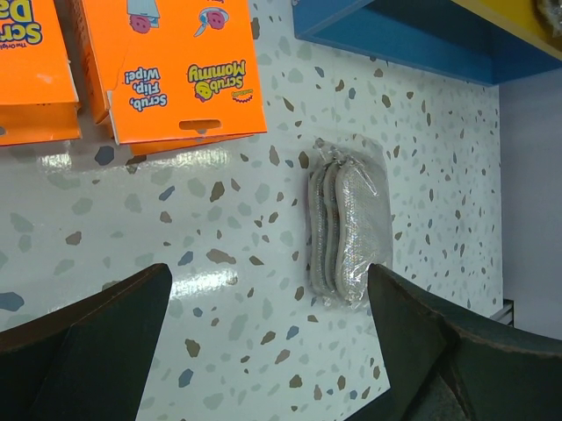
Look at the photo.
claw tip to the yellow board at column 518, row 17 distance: 16.8 inches
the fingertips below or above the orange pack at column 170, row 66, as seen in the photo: below
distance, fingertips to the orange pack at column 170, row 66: 5.3 inches
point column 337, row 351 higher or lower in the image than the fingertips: lower
